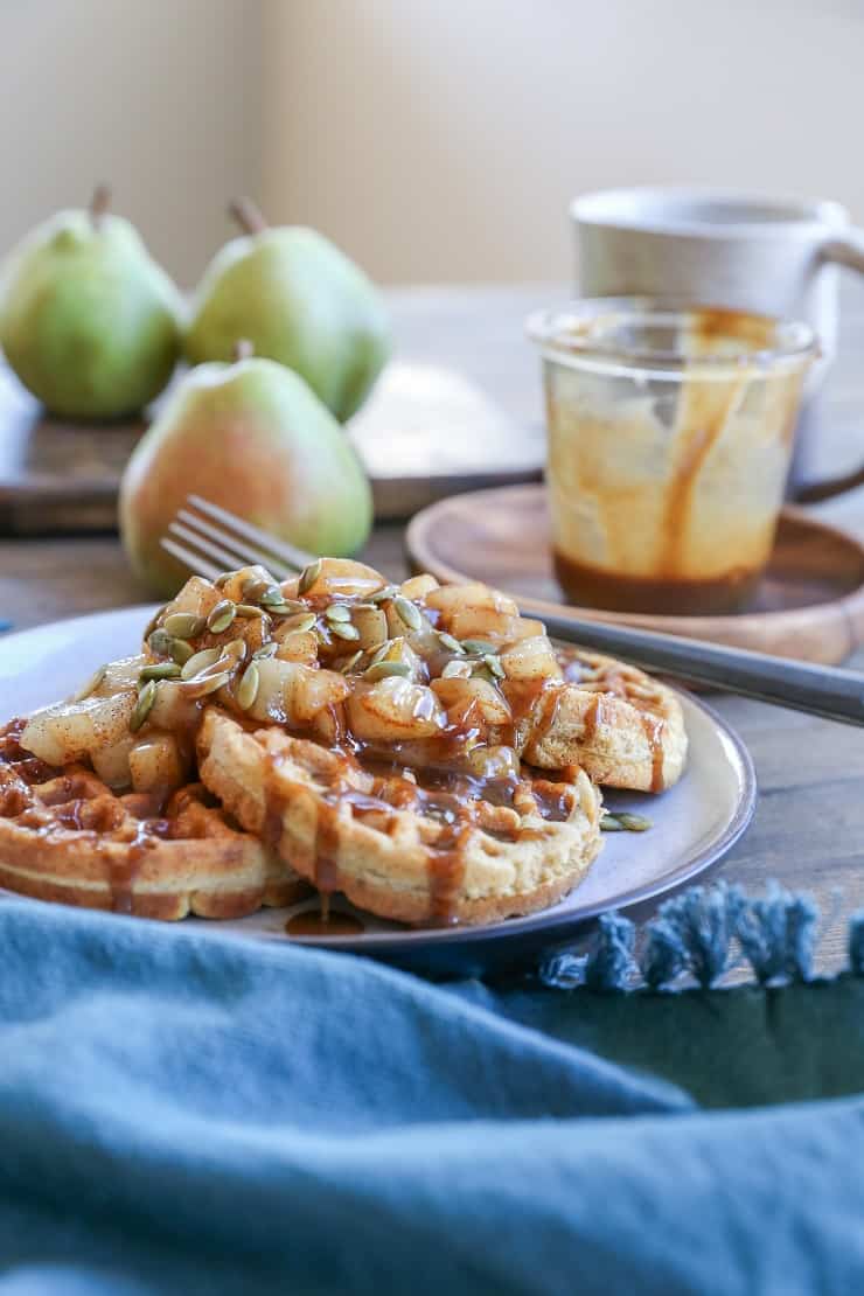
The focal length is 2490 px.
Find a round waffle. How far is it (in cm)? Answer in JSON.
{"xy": [404, 828], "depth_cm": 57.2}
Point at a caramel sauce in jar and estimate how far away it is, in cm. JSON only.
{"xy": [667, 452], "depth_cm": 77.2}
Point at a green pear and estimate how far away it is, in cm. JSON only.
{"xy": [243, 466], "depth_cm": 78.9}
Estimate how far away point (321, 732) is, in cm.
59.7
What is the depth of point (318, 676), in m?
0.598
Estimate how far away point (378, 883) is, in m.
0.565
